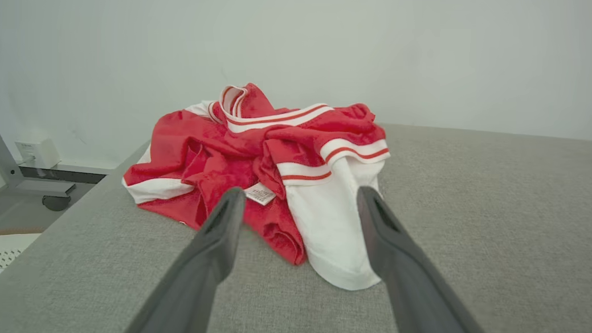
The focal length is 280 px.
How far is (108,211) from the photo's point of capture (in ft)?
0.90

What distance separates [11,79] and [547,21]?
127.2 cm

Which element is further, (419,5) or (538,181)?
(419,5)

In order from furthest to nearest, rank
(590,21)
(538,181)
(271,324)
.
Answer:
(590,21) → (538,181) → (271,324)

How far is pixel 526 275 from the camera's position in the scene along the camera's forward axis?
0.20m

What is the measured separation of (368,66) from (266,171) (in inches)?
18.19

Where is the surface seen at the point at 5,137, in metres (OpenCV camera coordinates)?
(-0.873, -0.087, 0.789)

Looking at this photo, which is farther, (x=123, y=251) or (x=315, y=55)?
(x=315, y=55)

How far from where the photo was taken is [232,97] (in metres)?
0.33

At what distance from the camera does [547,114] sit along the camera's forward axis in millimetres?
628

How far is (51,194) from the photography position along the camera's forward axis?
0.71m

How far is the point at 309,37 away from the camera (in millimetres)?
582

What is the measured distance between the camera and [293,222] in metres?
0.21

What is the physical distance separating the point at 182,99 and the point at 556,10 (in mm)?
825

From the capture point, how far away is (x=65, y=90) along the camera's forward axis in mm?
693

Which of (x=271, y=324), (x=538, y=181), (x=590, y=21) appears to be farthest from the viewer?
(x=590, y=21)

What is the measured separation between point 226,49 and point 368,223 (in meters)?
0.61

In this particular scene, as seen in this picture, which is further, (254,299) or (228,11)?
(228,11)

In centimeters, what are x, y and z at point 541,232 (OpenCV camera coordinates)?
(20.0, 5.4, 22.6)

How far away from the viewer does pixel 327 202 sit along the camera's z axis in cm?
21.5

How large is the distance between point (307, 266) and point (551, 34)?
0.70 m

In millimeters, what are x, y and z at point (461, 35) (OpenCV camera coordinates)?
(339, -269, 557)

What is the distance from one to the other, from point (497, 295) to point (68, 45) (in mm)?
895
